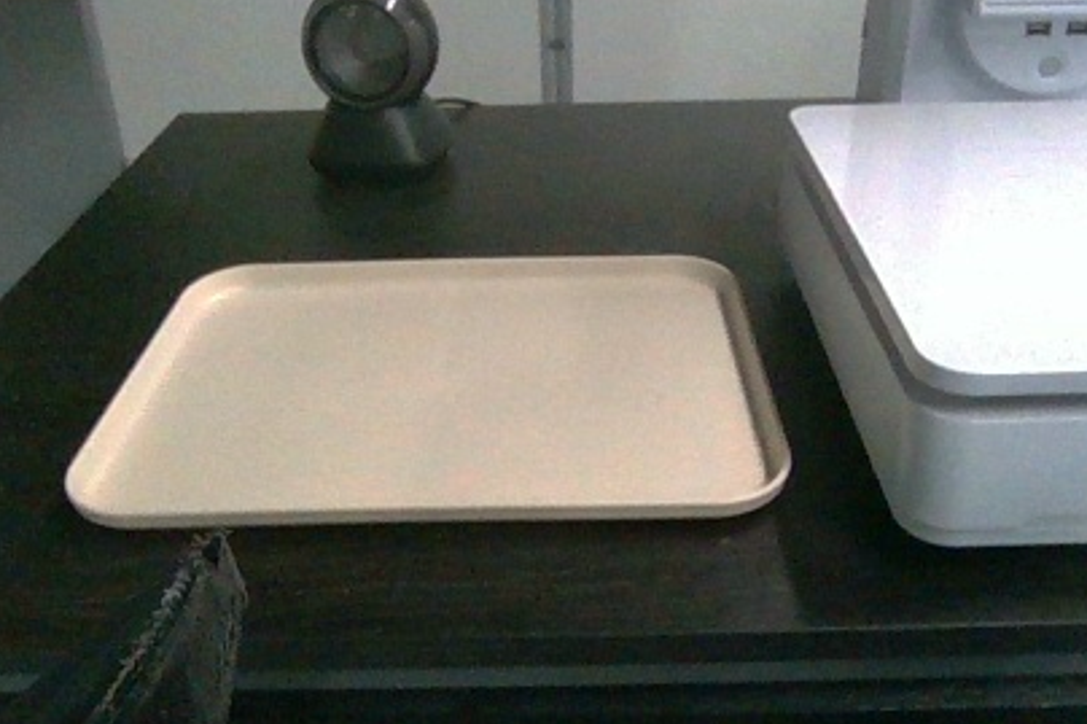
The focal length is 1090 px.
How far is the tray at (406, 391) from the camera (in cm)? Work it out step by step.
True span: about 30.1 cm
Edges: (118, 396), (766, 385)
Span in pixels = sqrt((766 - 118)^2 + (396 - 385)^2) = 648 px
Distance = focal length * true span / span in pixels = 1090 * 30.1 / 648 = 50.6 cm
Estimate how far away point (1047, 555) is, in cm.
40.8
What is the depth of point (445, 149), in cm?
78.8
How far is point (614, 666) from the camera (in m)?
0.387
